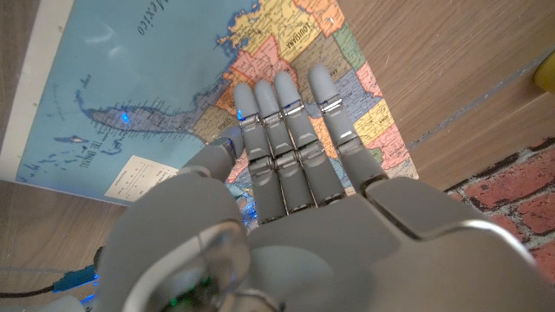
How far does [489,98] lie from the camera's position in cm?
30.0

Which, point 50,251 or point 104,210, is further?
point 50,251

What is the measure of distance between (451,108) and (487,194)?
0.29 meters

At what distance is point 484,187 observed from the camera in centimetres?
45.0

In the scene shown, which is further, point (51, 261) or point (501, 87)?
point (51, 261)

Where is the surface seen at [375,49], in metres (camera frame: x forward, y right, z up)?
(0.220, 0.116, 0.117)

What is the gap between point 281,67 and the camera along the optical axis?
207mm

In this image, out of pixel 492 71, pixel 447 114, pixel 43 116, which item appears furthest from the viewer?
pixel 447 114

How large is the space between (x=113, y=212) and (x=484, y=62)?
1.925 ft

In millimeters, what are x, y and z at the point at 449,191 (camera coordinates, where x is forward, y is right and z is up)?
(491, 450, -70)

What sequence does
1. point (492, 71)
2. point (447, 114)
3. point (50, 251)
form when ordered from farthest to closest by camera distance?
1. point (50, 251)
2. point (447, 114)
3. point (492, 71)

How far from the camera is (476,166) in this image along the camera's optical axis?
0.44 metres

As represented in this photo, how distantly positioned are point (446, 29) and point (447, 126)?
175 mm

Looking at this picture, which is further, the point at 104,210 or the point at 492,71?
the point at 104,210

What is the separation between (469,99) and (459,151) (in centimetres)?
13.4

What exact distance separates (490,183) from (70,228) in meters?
0.86

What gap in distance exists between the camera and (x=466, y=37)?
0.743ft

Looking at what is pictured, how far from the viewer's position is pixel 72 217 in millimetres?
318

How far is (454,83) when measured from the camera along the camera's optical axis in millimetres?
269

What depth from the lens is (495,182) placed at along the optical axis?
44.1cm

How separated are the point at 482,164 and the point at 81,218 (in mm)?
810

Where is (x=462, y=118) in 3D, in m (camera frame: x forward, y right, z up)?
(0.320, 0.314, 0.065)

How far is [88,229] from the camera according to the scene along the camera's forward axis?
346 mm
